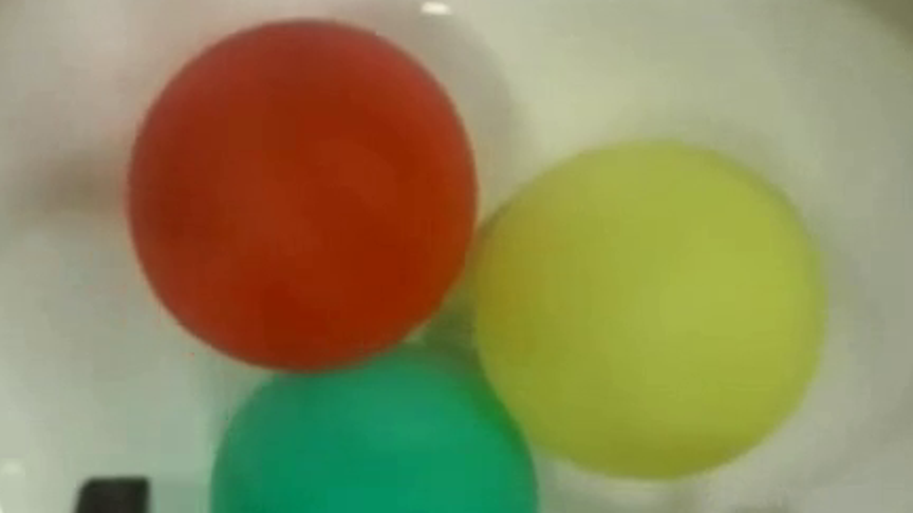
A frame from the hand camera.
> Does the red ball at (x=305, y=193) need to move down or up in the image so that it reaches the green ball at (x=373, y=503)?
down
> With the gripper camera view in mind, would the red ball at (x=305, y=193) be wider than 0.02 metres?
yes
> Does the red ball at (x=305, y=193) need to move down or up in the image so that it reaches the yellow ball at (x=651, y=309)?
down
